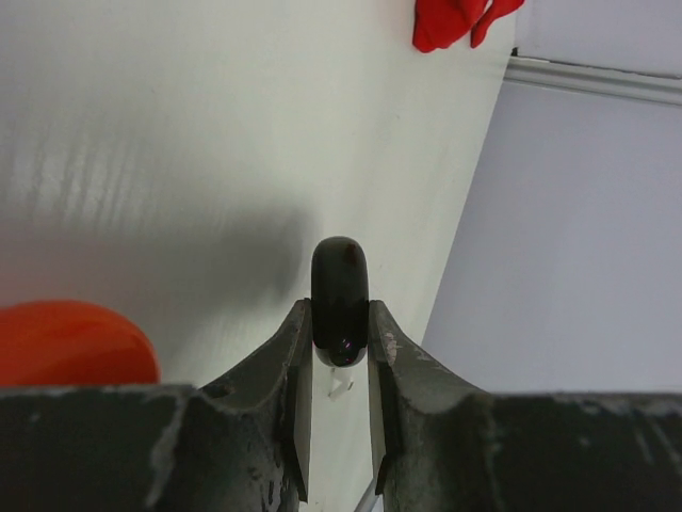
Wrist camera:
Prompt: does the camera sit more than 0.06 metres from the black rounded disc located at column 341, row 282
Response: yep

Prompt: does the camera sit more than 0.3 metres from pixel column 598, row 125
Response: yep

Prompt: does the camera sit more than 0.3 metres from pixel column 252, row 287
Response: nope

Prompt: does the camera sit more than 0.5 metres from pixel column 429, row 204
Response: nope

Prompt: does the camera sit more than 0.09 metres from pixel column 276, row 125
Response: yep

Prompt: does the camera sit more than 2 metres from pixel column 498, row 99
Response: nope

